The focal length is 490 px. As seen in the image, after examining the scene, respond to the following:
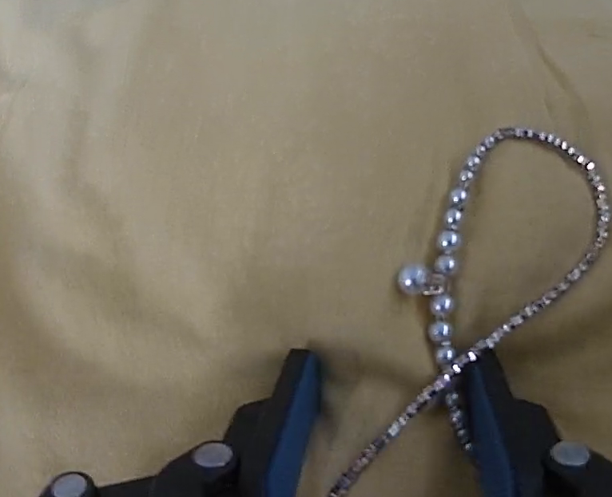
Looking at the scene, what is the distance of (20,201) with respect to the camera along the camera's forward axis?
0.474ft

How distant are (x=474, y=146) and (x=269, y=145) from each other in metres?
0.057

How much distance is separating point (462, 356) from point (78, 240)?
0.108 m

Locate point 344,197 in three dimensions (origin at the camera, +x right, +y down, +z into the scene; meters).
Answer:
(0.010, -0.013, 0.123)

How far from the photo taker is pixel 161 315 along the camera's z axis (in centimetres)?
11.7

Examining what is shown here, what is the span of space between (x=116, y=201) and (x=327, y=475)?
3.73 inches

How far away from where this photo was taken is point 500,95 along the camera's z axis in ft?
0.435

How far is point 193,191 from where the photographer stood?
0.436 ft

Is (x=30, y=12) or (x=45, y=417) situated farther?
(x=30, y=12)

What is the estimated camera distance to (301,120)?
13.9 centimetres

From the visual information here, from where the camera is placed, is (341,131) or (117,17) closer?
(341,131)

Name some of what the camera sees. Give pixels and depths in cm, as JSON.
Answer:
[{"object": "yellow bedspread", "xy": [160, 175], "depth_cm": 13.8}]

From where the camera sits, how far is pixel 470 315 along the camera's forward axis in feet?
0.338

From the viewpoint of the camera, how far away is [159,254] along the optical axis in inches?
4.92

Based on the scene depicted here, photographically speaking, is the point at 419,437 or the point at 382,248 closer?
the point at 419,437

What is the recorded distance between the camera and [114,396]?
10.8cm

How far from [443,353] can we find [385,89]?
0.265ft

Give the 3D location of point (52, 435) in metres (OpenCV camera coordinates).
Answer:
(-0.065, 0.046, 0.105)
